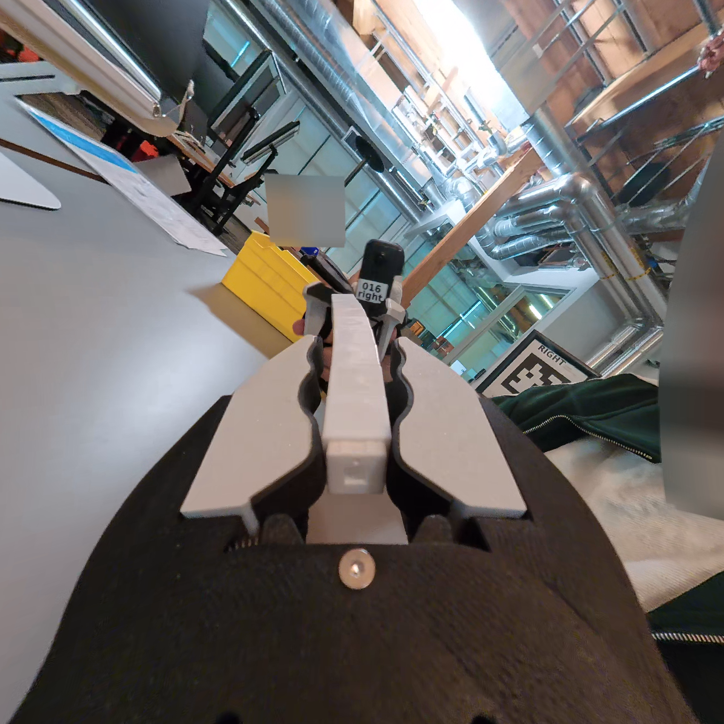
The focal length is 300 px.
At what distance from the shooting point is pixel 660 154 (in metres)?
2.588

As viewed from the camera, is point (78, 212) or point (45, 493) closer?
point (45, 493)

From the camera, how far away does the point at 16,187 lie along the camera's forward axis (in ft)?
0.912

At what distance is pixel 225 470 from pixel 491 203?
11.356ft

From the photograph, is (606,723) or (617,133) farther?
(617,133)

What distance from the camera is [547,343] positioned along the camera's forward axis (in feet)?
3.413

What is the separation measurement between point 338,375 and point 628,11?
3498 mm

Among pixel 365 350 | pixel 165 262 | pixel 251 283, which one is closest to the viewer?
pixel 365 350

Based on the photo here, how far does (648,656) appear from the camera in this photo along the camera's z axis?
4.4 centimetres

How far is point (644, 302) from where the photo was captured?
261.7cm

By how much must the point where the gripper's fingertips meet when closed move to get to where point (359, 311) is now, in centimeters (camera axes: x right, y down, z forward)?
(0.0, -2.0, 3.2)

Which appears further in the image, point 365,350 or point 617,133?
point 617,133

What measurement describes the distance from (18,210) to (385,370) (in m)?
0.362

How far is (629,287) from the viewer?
2.644 metres

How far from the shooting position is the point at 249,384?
0.321 feet

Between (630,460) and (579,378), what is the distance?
30.00 inches

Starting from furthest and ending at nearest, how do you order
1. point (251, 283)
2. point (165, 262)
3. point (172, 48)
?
point (251, 283)
point (165, 262)
point (172, 48)

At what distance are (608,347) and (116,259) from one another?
3.632m

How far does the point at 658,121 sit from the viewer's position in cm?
242.7

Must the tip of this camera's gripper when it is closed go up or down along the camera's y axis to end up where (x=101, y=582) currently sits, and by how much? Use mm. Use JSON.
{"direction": "down", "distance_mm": 47}

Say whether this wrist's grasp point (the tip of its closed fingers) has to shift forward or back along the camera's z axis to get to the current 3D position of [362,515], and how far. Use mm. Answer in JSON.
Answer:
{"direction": "forward", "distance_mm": 153}

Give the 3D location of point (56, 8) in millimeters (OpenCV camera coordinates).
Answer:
(-192, -222, 191)

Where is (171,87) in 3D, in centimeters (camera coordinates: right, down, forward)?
(-19.0, -27.4, 30.3)

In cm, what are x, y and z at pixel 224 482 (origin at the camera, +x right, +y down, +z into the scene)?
(-3.1, 2.7, 6.8)

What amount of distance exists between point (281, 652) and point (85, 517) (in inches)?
5.82

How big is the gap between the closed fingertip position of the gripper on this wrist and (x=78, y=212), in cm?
39.6

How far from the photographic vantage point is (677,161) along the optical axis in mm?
2513
